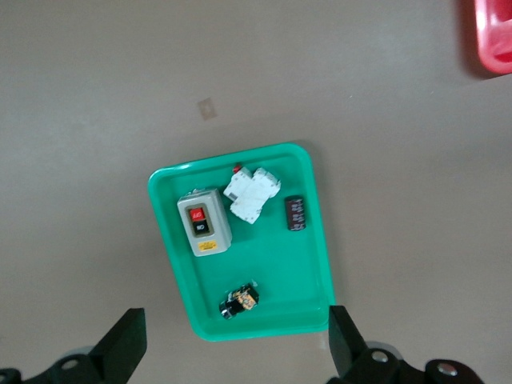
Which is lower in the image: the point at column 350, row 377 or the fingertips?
The point at column 350, row 377 is lower in the image.
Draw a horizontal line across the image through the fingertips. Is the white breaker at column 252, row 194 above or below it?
In the image, the white breaker at column 252, row 194 is above the fingertips.
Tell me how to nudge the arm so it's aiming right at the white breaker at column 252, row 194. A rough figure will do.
Needs 0 millimetres right and 36 millimetres up to point at the white breaker at column 252, row 194.
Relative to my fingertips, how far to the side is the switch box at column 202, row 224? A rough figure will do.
My estimate is 76 millimetres left.
